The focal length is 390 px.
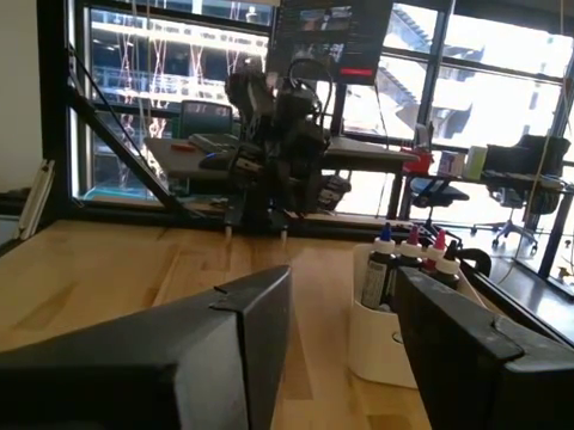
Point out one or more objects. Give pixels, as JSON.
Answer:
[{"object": "tray", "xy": [392, 341]}]

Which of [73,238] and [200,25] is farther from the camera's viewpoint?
[200,25]

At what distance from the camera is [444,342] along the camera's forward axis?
0.242 feet

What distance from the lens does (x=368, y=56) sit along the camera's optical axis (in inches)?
40.84

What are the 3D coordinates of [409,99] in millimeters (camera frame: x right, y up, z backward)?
(1058, 994, -3255)

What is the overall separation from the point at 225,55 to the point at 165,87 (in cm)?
48.1

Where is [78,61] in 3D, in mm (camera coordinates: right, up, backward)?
(-356, 263, -681)

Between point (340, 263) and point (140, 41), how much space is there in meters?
2.641

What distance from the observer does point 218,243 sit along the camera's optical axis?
0.705m

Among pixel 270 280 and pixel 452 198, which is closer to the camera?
pixel 270 280

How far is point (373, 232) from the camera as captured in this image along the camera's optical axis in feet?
2.712

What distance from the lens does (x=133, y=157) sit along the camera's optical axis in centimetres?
72.9

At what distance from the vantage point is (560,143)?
9.199 ft

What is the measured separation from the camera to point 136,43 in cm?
270.9

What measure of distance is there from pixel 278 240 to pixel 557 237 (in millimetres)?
3065

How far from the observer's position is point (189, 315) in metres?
0.066

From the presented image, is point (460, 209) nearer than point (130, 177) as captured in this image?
No

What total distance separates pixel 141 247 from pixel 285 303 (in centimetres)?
59.1
